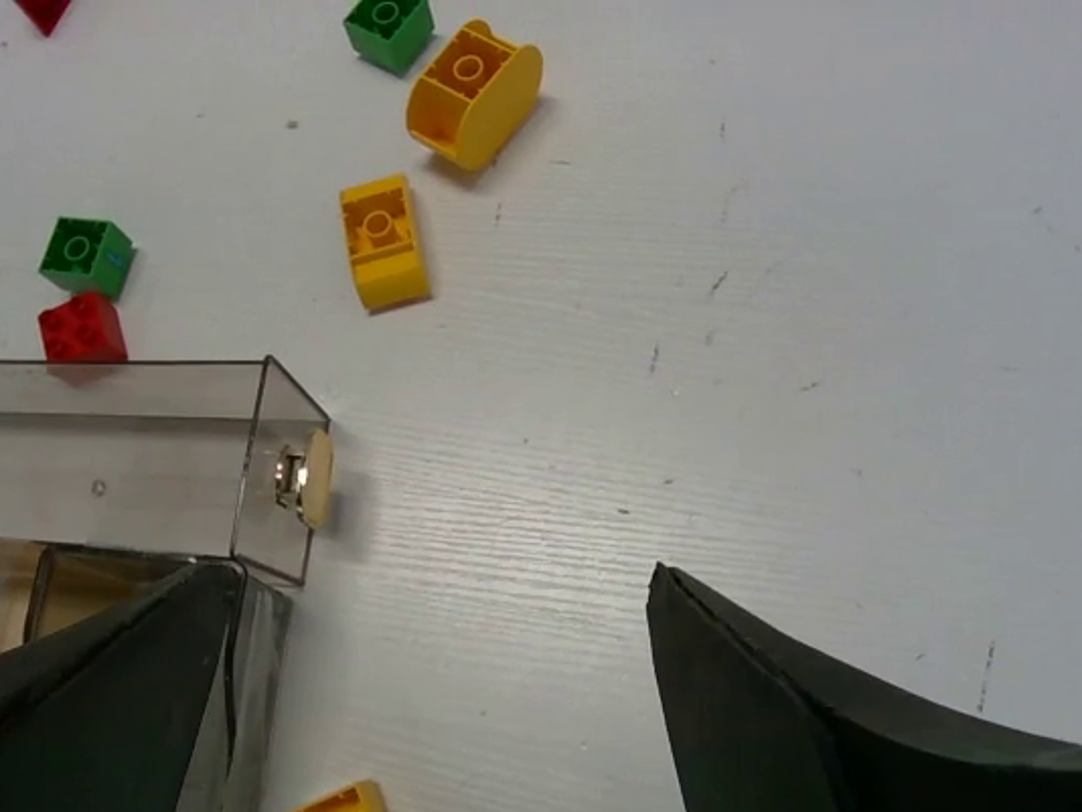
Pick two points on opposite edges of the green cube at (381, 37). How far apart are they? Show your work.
True size: about 4.1 cm
Endpoints: (349, 37), (430, 37)
Apparent size = 430 - 349 = 81 px
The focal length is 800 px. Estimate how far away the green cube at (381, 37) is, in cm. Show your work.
Distance from the camera = focal length * true size / apparent size = 800 * 4.1 / 81 = 40.5 cm
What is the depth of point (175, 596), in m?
0.127
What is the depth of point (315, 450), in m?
0.315
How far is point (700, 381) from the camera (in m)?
0.336
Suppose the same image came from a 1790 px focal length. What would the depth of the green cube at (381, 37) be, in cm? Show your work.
Distance from the camera = focal length * true size / apparent size = 1790 * 4.1 / 81 = 90.6 cm
